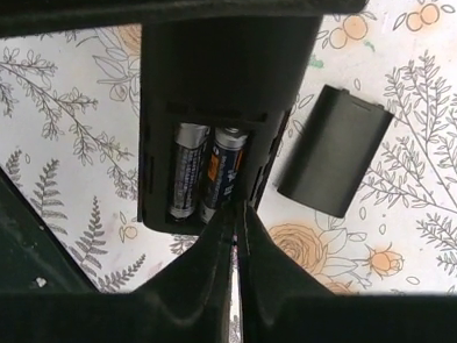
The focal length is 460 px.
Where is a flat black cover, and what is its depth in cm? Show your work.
Position in the image: (335, 150)
Edge pixels: (306, 206), (359, 98)
Span in pixels = sqrt((359 - 306)^2 + (206 - 98)^2) = 120 px
Real span: about 6.2 cm
Distance = focal length * real span / span in pixels = 460 * 6.2 / 120 = 23.8 cm
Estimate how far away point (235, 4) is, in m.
0.081
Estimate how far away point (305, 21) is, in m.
0.095
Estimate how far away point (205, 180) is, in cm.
13.9
